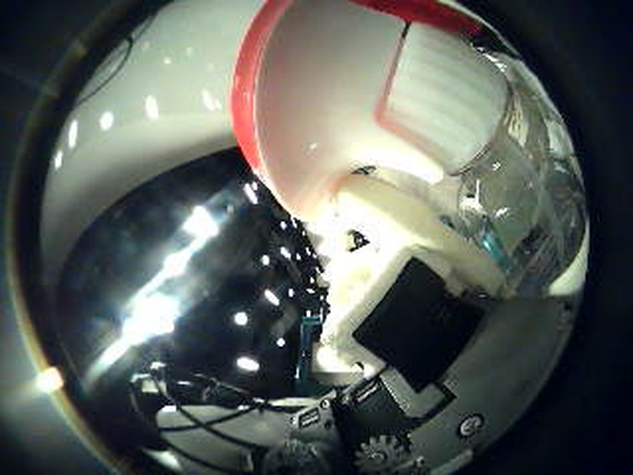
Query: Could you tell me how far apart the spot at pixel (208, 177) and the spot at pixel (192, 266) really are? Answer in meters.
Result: Approximately 2.10 meters.
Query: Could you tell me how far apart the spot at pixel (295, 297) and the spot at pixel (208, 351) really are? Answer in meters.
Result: Approximately 3.36 meters.
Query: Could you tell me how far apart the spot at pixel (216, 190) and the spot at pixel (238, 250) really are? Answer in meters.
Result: Approximately 1.56 meters.
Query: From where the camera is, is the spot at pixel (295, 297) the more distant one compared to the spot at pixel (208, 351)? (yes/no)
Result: yes
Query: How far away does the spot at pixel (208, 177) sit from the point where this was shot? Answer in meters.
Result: Looks like 3.02 meters.
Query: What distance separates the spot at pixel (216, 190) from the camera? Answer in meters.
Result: Roughly 3.17 meters.
